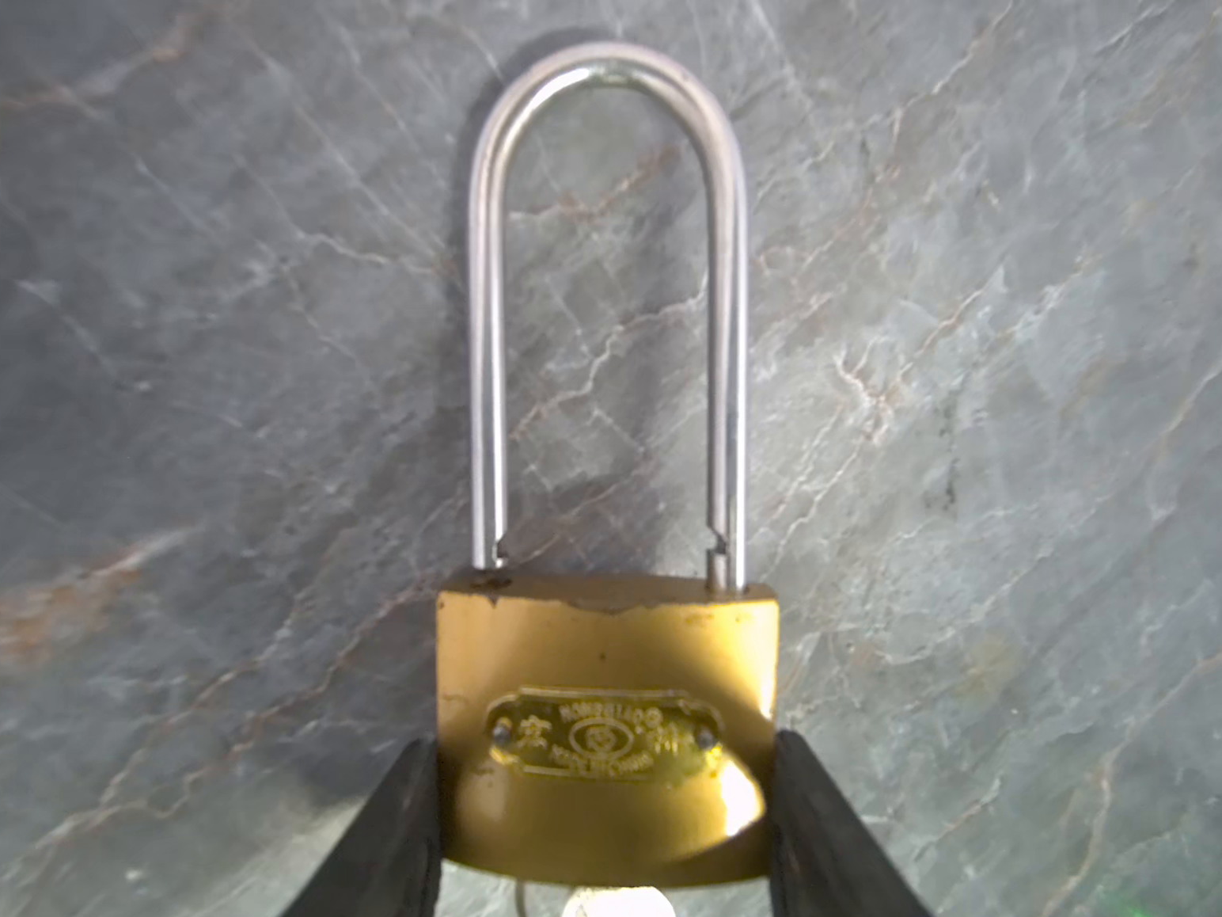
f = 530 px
What should the robot do to move the embossed oval nameplate at pixel (575, 734) to where the padlock at pixel (601, 681) is? Give the distances along the camera's left/right, up/down and forward/back. Give it in cm.
=> right by 0.4 cm, up by 0.8 cm, forward by 0.0 cm
quick one: in the image, would the shackle go down or up to get to the embossed oval nameplate?
=> down
